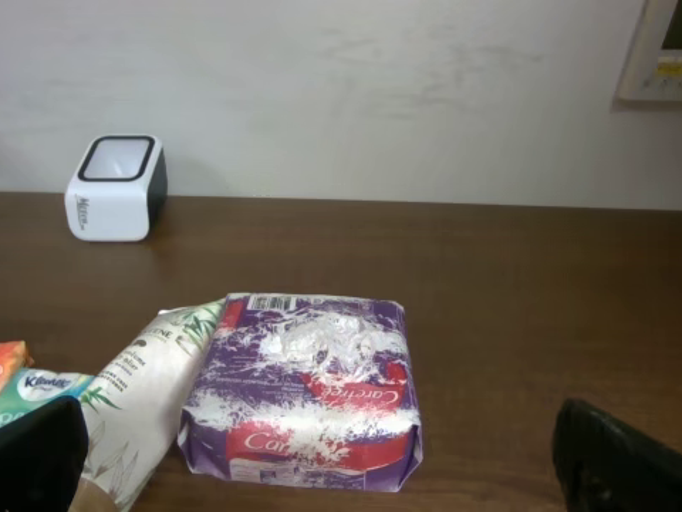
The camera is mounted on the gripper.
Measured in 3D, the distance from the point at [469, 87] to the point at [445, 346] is thirteen inches.
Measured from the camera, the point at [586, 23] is twenty-one inches away.
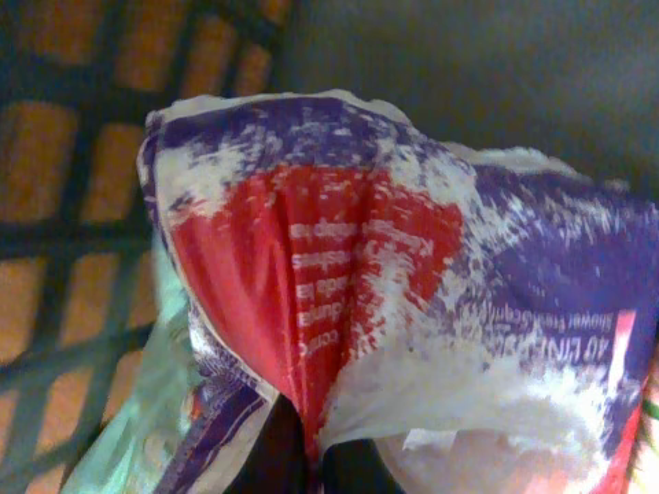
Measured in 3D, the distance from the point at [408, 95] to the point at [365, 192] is three inches.
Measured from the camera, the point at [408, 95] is six inches away.
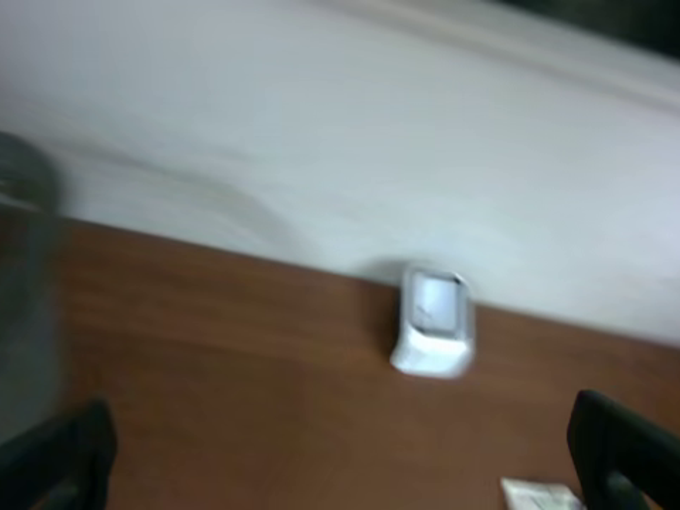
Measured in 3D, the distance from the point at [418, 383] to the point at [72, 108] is twenty-one inches.
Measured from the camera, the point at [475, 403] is twenty-four inches away.
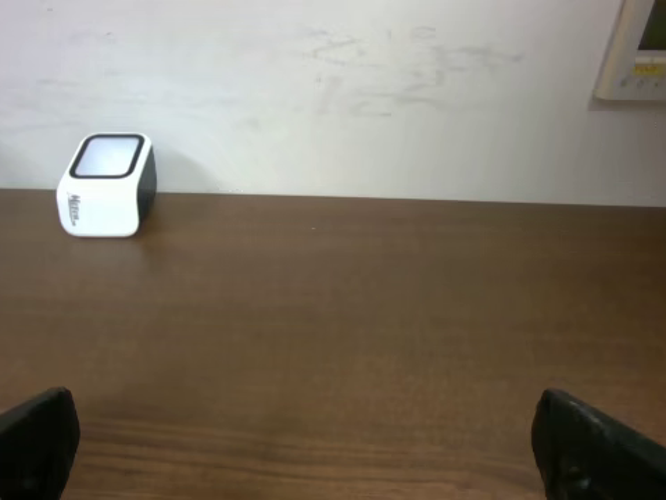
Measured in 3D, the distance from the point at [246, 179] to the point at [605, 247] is eighteen inches.
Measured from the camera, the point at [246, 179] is twenty-four inches away.
